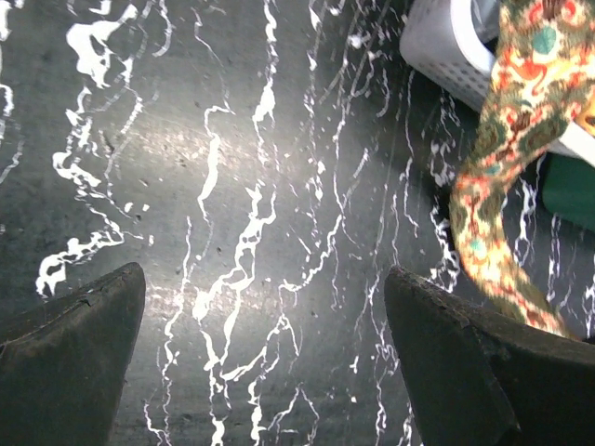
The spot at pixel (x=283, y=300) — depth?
Approximately 33.3 cm.
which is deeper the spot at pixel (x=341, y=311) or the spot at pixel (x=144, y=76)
The spot at pixel (x=341, y=311).
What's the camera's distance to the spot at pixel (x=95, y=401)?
Approximately 10.3 cm.
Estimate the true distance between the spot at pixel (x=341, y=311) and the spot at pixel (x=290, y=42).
Approximately 22.9 cm.
